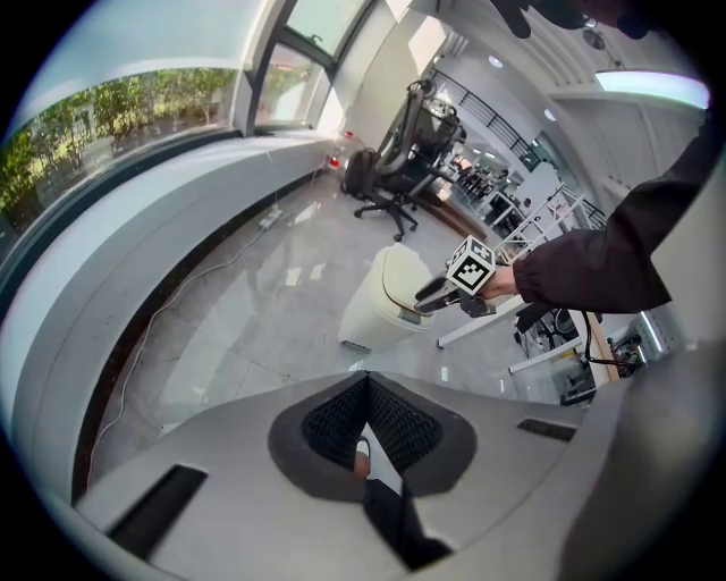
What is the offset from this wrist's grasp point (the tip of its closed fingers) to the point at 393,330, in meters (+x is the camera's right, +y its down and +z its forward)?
(0.072, 0.067, 0.356)

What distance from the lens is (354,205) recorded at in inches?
55.77

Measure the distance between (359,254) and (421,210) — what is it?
5.149 ft

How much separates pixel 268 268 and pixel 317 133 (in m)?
1.386

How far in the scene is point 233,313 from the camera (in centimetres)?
58.0

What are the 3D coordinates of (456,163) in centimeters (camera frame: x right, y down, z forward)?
(269.2, -362.3, 401.4)

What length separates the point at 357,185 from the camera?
1.450 metres

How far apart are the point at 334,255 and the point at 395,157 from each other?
0.813 meters

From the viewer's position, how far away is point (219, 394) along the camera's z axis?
16.44 inches

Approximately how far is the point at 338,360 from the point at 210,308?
56.5cm

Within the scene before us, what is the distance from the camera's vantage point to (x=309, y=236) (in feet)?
3.229

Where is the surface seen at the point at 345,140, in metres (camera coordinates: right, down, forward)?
(-0.166, -1.291, 1.221)

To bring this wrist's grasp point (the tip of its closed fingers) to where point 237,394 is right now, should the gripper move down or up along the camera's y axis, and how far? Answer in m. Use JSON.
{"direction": "down", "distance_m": 0.311}

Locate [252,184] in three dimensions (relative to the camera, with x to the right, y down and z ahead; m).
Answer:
(-0.575, -0.531, 0.709)

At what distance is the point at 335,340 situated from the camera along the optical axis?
71.2 centimetres

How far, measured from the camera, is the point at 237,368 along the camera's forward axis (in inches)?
19.42

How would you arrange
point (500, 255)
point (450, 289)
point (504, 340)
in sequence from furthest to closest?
1. point (500, 255)
2. point (504, 340)
3. point (450, 289)

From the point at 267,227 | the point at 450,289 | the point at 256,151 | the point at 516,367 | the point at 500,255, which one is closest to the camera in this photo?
the point at 450,289

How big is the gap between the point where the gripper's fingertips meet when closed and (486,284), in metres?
0.307

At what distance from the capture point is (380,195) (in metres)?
1.514

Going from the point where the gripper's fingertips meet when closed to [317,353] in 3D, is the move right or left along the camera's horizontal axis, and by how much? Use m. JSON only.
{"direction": "left", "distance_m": 0.199}

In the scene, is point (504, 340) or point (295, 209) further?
point (504, 340)

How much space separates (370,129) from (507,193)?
4395mm

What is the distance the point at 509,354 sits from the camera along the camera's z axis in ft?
4.123

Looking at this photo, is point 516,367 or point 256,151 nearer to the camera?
point 256,151

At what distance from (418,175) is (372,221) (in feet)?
1.678

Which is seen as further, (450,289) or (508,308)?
(508,308)
